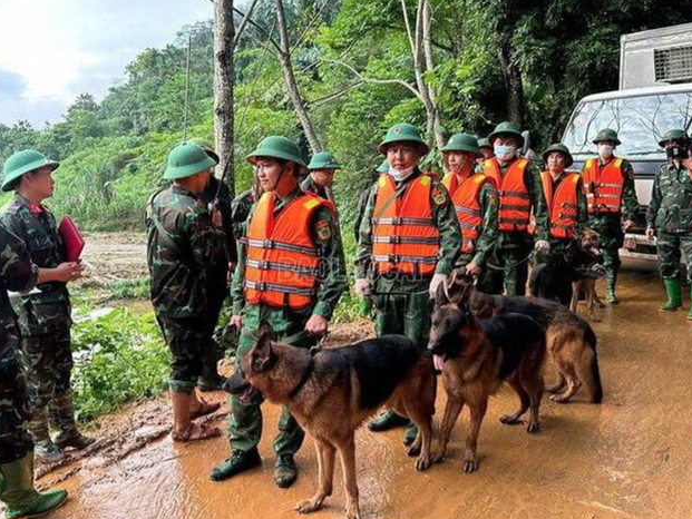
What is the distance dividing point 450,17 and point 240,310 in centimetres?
1425

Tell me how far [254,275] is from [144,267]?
18.9 m

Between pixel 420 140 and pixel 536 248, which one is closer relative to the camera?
pixel 420 140

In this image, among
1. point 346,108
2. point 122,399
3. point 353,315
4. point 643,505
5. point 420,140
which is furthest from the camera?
point 346,108

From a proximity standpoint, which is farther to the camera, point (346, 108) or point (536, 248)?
point (346, 108)

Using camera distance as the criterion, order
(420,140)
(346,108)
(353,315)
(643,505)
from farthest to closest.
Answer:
(346,108) > (353,315) > (420,140) > (643,505)

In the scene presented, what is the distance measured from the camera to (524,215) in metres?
6.21

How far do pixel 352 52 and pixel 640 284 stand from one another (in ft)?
34.7

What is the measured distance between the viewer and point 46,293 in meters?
4.18

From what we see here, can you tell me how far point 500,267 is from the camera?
6297mm

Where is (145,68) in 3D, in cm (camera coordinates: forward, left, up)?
(4066, 1409, 1343)

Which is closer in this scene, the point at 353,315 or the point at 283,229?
the point at 283,229

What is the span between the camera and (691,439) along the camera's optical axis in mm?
4164

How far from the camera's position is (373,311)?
486cm

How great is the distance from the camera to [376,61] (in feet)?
51.3

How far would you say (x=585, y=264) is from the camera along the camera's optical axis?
271 inches

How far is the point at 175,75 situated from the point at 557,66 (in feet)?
84.8

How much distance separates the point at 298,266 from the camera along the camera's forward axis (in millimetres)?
3770

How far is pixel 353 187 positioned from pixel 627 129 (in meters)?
9.91

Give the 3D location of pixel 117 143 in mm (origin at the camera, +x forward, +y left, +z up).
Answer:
(35141, 13872, 7071)

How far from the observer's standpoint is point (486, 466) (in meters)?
3.96

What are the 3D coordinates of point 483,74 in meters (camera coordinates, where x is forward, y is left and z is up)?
(14.02, -3.34, 4.51)

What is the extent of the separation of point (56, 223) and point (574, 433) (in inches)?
166
